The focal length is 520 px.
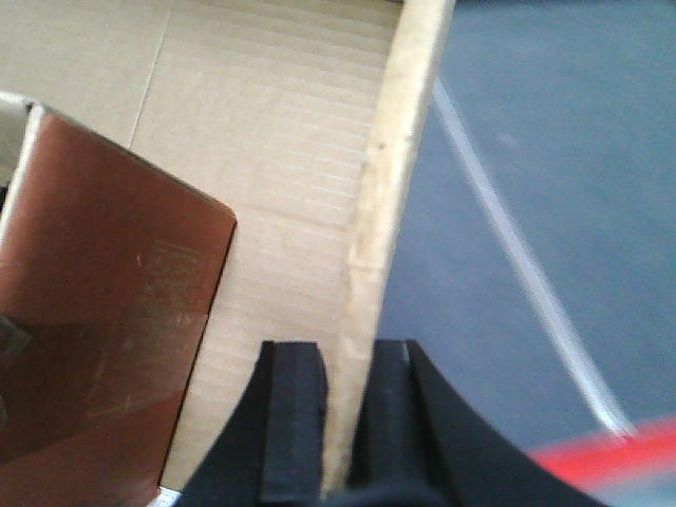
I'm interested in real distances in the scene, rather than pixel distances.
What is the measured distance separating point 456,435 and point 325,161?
0.715ft

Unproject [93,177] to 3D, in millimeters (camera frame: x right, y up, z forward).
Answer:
(-71, 17, 154)

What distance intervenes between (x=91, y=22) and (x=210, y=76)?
0.08 meters

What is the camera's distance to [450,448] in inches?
2.99

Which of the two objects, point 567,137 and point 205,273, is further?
point 567,137

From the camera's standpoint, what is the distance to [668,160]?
2.499 feet

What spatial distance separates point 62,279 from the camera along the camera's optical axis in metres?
0.15

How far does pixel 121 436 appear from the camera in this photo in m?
0.21

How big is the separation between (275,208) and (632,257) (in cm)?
55.9

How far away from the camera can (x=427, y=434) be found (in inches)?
3.33

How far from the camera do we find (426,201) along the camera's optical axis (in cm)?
72.1

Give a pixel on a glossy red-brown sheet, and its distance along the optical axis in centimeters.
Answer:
(106,284), 17.1 centimeters

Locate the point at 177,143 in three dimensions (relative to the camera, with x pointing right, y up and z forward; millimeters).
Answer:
(-89, 52, 293)

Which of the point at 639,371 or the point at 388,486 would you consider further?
the point at 639,371

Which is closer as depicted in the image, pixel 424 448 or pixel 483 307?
pixel 424 448

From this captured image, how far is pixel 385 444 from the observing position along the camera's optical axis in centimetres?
8.4

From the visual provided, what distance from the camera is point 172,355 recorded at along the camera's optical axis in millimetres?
234
